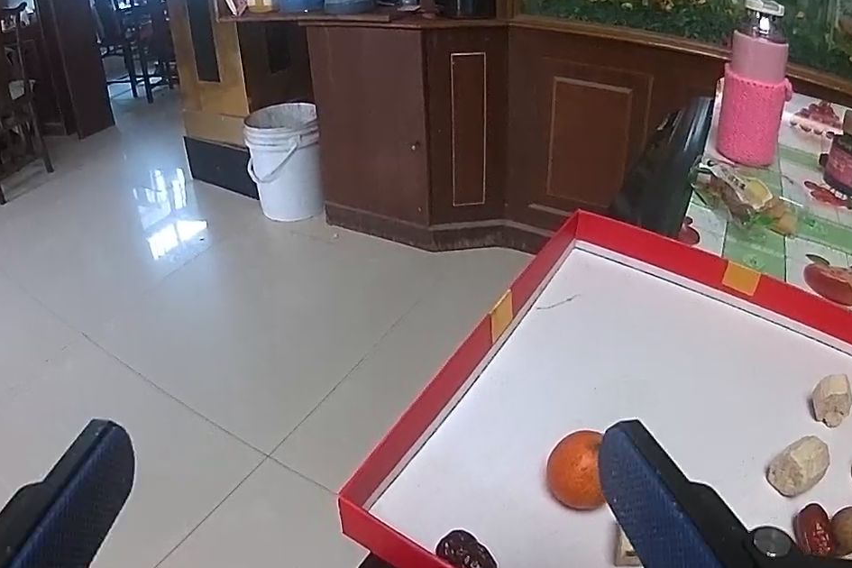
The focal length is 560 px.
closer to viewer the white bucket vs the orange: the orange
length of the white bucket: 43 centimetres
